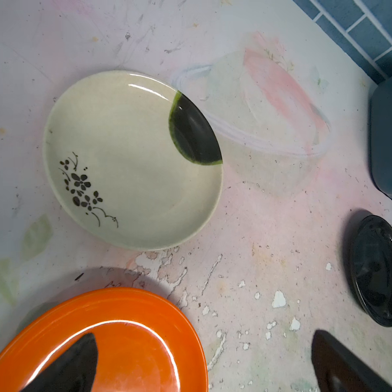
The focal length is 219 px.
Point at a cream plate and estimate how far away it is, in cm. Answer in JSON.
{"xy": [129, 159], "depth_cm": 20.3}
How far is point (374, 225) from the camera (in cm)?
34.0
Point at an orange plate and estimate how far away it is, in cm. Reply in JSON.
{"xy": [129, 339], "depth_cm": 17.1}
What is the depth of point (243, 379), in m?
0.22
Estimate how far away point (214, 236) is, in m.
0.23
